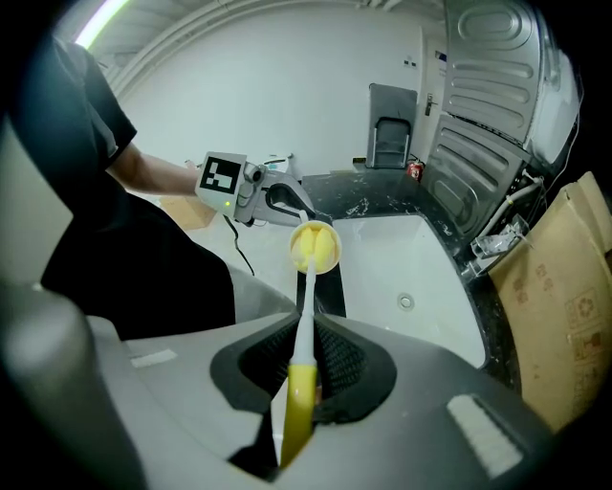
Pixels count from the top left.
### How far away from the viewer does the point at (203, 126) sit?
about 1383 millimeters

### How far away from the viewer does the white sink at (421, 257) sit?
about 386 millimeters

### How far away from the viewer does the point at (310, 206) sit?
about 246 millimeters

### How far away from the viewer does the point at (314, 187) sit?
about 515 millimeters

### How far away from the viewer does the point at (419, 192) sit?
about 453 millimeters

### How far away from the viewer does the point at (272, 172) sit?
about 235 millimeters

